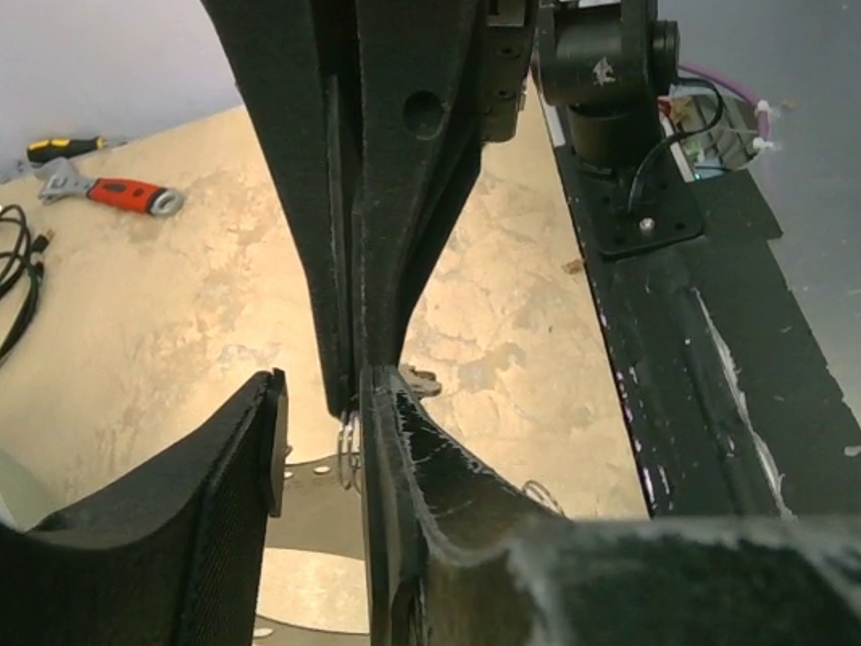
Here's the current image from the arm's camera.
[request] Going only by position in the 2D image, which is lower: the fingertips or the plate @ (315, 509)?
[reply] the plate @ (315, 509)
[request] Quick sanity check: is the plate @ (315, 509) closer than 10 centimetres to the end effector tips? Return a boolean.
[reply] false
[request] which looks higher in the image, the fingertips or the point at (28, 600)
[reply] the fingertips
